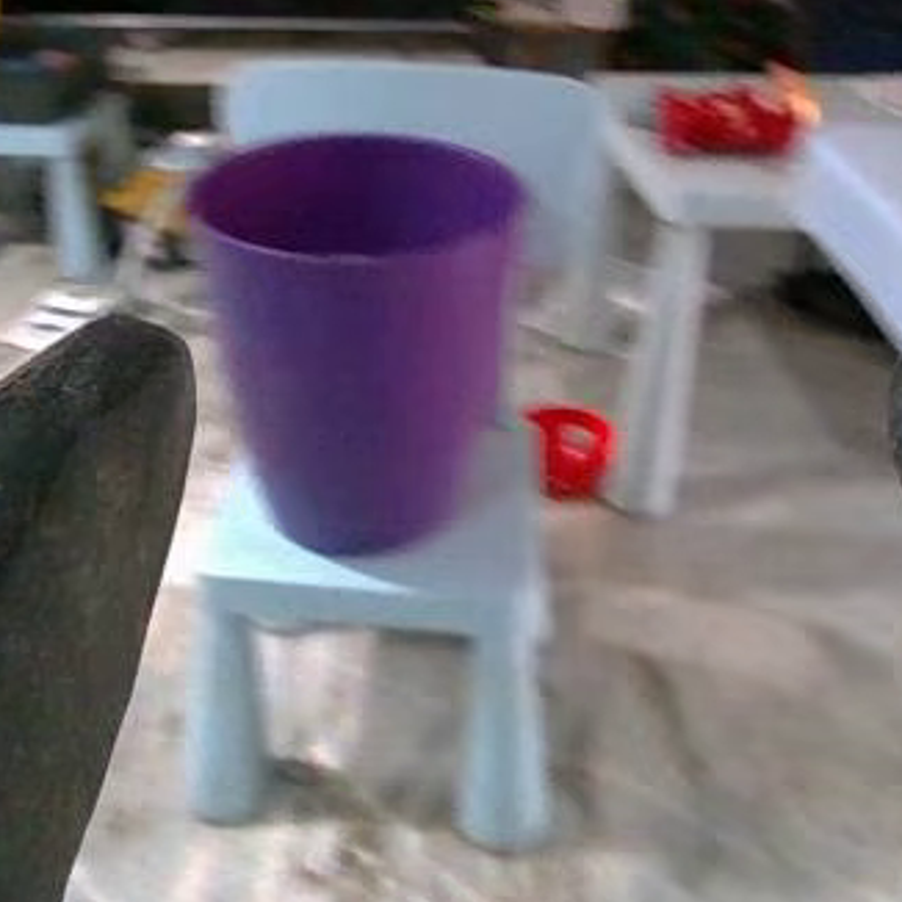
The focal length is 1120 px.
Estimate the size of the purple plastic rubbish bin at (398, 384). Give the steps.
Physical size ≈ 35.5 cm
Edges: (342, 136), (432, 530)
Size in pixels = √((432 − 342)² + (530 − 136)²) = 404 px
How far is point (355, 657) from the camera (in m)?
1.24
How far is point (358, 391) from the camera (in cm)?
85.6
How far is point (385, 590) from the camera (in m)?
0.92
